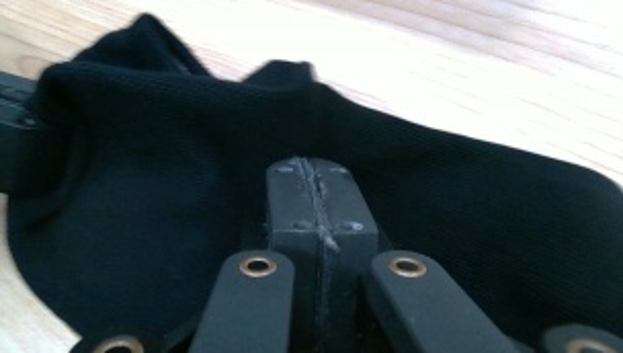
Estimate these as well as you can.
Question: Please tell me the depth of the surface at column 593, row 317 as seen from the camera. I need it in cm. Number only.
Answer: 8.1

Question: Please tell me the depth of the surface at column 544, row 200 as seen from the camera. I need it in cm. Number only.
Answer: 8.9

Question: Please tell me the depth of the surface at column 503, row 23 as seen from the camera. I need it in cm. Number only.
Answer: 13.5

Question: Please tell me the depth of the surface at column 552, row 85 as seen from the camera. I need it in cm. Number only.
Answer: 12.4

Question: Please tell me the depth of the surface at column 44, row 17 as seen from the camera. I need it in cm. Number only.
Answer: 18.2

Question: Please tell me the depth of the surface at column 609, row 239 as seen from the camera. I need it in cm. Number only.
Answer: 8.4

